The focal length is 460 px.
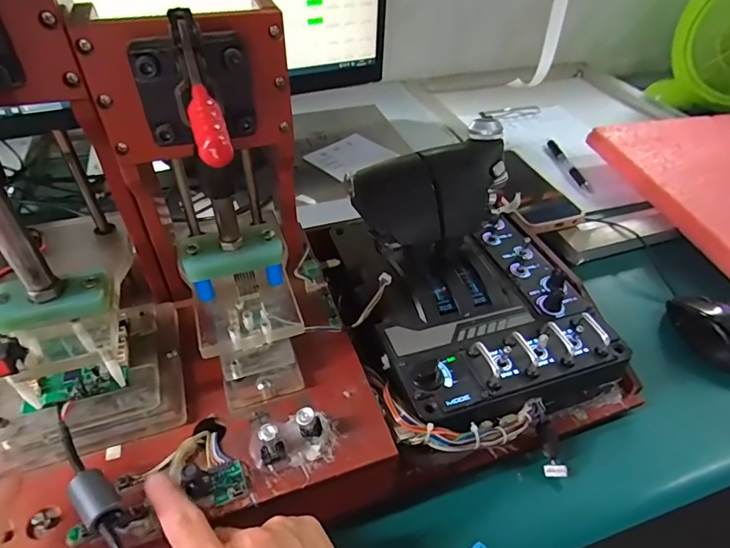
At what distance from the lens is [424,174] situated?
1.281 feet

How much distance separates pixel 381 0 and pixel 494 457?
585mm

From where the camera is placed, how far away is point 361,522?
0.309 meters

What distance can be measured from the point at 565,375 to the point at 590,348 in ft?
0.122

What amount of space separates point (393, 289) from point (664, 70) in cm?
81.3

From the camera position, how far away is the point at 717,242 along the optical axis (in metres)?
0.498

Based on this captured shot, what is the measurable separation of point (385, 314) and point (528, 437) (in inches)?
5.70

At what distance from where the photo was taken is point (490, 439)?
12.29 inches

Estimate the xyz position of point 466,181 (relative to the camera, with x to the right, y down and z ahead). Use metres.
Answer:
(0.088, -0.080, 0.400)

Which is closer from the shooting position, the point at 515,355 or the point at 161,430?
the point at 161,430

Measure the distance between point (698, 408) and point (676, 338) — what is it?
7.4 centimetres

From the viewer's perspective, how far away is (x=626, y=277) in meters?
0.529

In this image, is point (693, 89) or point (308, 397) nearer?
point (308, 397)

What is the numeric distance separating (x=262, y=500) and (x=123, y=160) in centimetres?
21.1

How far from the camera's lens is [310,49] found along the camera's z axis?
2.046ft

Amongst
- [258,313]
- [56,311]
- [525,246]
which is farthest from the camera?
[525,246]

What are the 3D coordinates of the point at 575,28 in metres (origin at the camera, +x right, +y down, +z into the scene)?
(0.460, -0.536, 1.008)

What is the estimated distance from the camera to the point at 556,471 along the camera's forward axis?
345 millimetres

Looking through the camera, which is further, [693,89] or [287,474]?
[693,89]

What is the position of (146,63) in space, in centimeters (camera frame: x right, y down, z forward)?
(-10.6, -10.2, 22.5)

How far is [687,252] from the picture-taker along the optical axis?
0.530 metres

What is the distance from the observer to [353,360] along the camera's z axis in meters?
0.330

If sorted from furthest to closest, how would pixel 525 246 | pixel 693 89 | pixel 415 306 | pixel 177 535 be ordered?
1. pixel 693 89
2. pixel 525 246
3. pixel 415 306
4. pixel 177 535
